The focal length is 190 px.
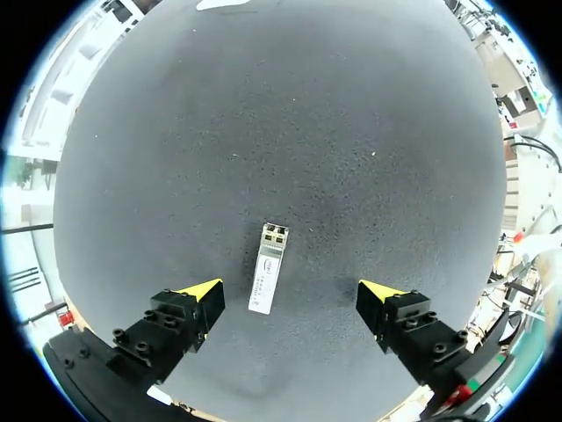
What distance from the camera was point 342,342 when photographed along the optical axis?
11.2 cm

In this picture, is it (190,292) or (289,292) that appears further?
(289,292)

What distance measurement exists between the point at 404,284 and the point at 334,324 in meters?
0.059

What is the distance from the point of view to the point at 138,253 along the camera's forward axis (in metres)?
0.113

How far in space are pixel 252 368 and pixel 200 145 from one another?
0.594 feet

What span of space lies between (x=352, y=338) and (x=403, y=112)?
0.175 m

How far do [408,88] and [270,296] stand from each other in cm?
19.3

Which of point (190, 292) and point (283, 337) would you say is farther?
point (283, 337)

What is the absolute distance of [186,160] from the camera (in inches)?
4.34

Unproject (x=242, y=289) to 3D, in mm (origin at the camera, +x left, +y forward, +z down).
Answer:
(31, 113, 49)

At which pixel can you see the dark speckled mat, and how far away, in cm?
(282,132), 10.8 cm

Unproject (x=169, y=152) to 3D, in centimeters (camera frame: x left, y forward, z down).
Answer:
(8.9, 11.0, -4.6)

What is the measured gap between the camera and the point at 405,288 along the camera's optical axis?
0.110 m

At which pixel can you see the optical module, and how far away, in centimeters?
(267,282), 10.4 centimeters

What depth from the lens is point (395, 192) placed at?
0.108m

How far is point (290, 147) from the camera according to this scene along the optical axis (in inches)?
4.28

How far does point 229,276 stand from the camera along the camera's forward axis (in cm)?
11.2

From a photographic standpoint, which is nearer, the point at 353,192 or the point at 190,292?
the point at 190,292

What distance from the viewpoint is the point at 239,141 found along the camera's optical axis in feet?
0.358
